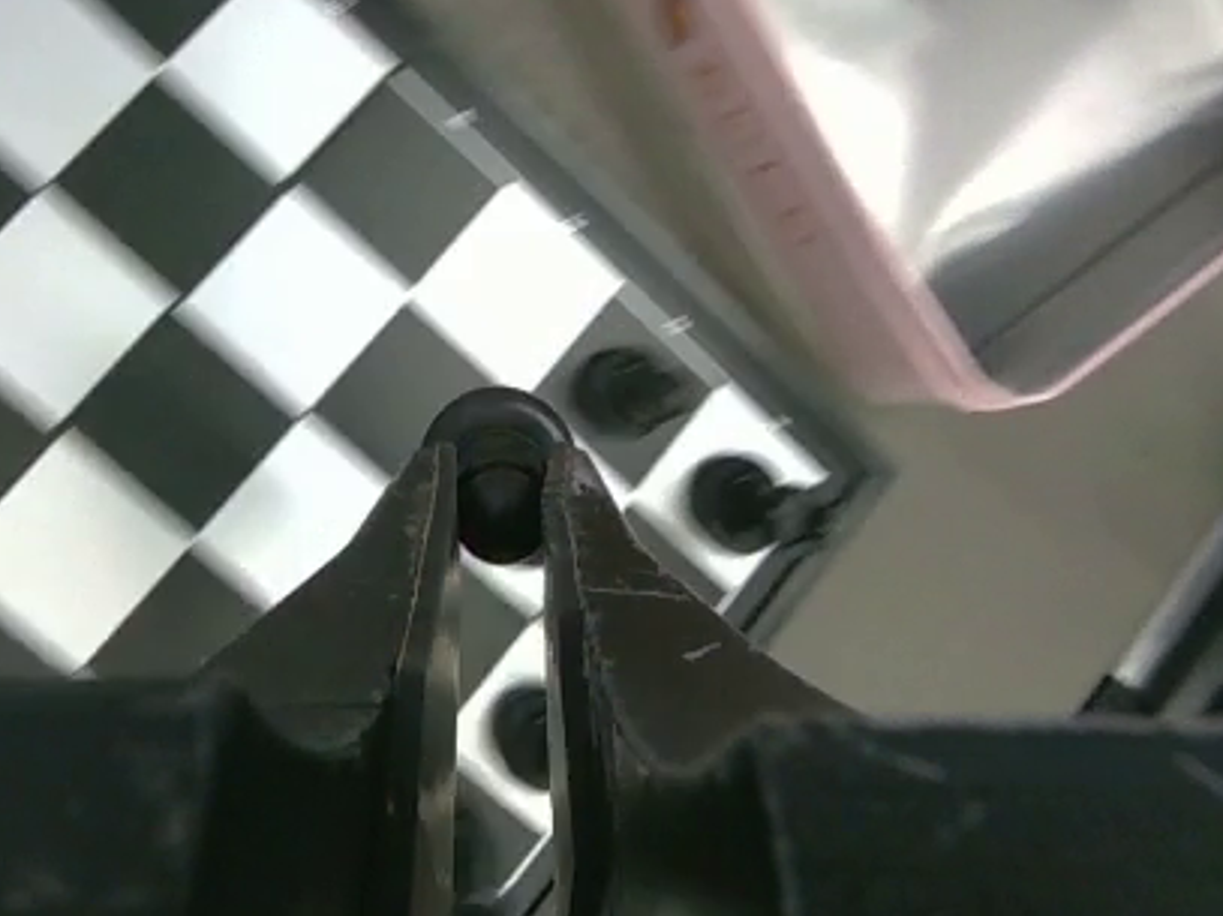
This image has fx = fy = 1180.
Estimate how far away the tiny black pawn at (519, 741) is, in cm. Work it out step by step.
Actual size ≈ 2.1 cm
Edge pixels: (516, 686), (522, 782)
Size in pixels = √((522 - 516)² + (782 - 686)²) = 96 px
Depth = focal length · actual size / size in pixels = 1180 · 2.1 / 96 = 25.8 cm
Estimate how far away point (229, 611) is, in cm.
25.1
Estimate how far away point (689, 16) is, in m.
0.272
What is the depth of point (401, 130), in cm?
26.5
